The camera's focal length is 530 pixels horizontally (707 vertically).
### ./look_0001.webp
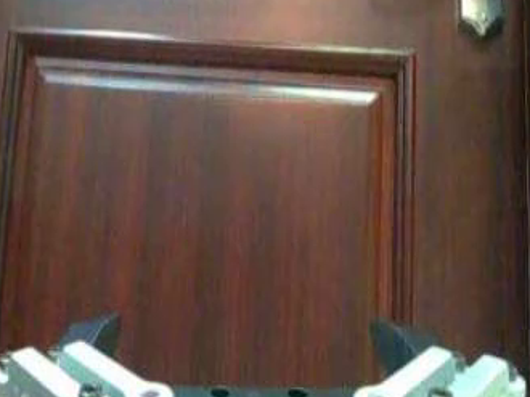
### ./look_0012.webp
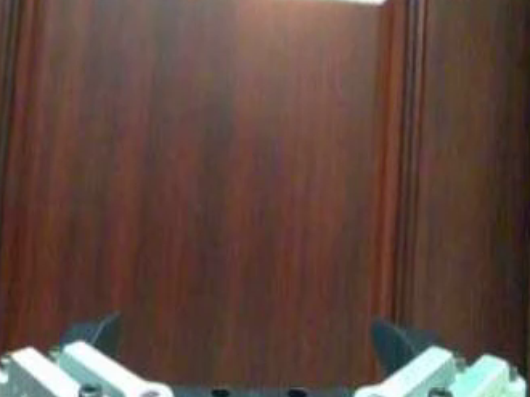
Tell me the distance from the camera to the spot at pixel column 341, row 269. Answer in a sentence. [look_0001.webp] The depth is 0.559m.
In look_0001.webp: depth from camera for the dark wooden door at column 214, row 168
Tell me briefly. Looks like 0.559m.
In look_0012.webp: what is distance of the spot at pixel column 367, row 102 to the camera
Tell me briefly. About 0.555m.
